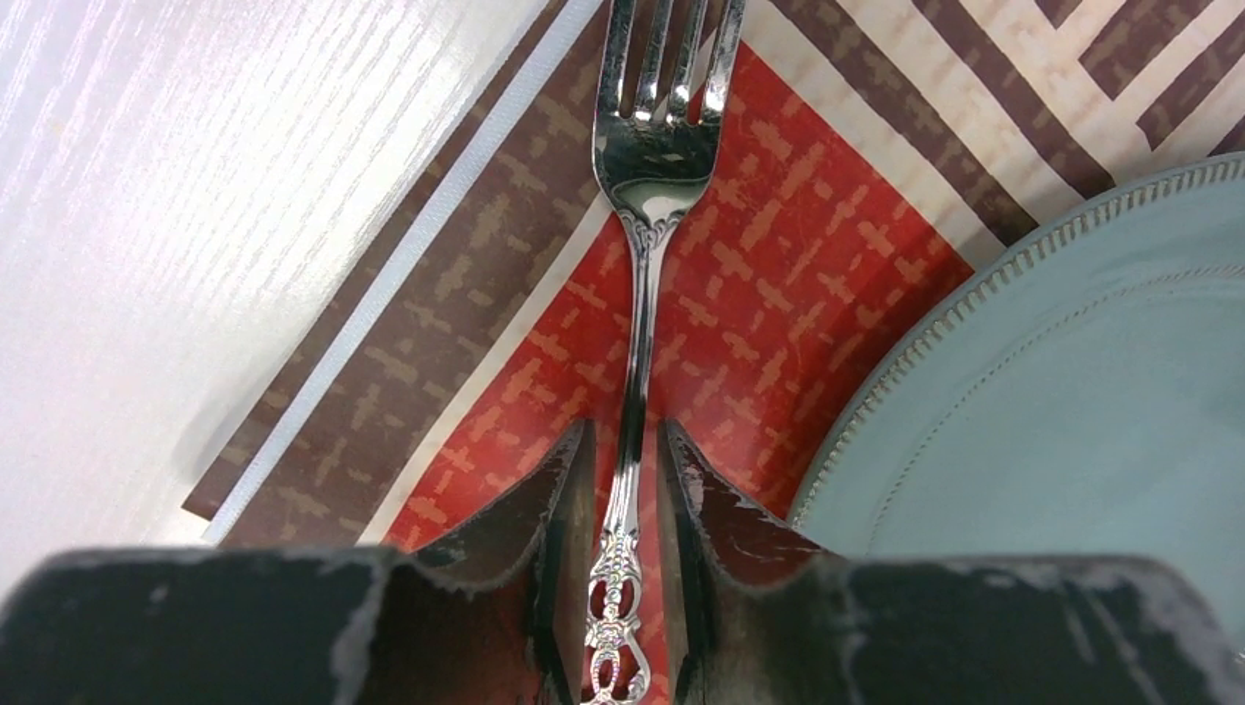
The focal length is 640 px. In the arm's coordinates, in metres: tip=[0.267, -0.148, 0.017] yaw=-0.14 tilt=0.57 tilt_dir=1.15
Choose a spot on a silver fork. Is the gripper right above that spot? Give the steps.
Silver fork: pixel (655, 150)
Going straight down, the gripper lands at: (623, 433)
Offset right in the picture ≈ 0.007 m
Offset up in the picture ≈ 0.064 m
Picture right, in the arm's axes = (cos(yaw), sin(yaw)) = (cos(-0.14), sin(-0.14)) = (0.990, -0.140)
Picture up, in the arm's axes = (-sin(yaw), cos(yaw)) = (0.140, 0.990)
Move = offset right × picture right + offset up × picture up = 0.007 × (0.990, -0.140) + 0.064 × (0.140, 0.990) = (0.016, 0.062) m
Goal = tip + move = (0.267, -0.148) + (0.016, 0.062) = (0.283, -0.086) m
Length of the move = √(0.016² + 0.062²) = 0.064 m
Lined up (within 0.02 m)? 0.064 ≥ 0.02, so no
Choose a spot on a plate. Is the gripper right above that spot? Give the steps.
Plate: pixel (1040, 429)
Going straight down, the gripper lands at: (623, 433)
Offset right in the picture ≈ 0.111 m
Offset up in the picture ≈ -0.008 m
Picture right, in the arm's axes = (cos(yaw), sin(yaw)) = (cos(-0.14), sin(-0.14)) = (0.990, -0.140)
Picture up, in the arm's axes = (-sin(yaw), cos(yaw)) = (0.140, 0.990)
Move = offset right × picture right + offset up × picture up = 0.111 × (0.990, -0.140) + (-0.008) × (0.140, 0.990) = (0.109, -0.023) m
Goal = tip + move = (0.267, -0.148) + (0.109, -0.023) = (0.376, -0.171) m
Length of the move = √(0.109² + (-0.023)²) = 0.111 m
Lined up (within 0.02 m)? 0.111 ≥ 0.02, so no
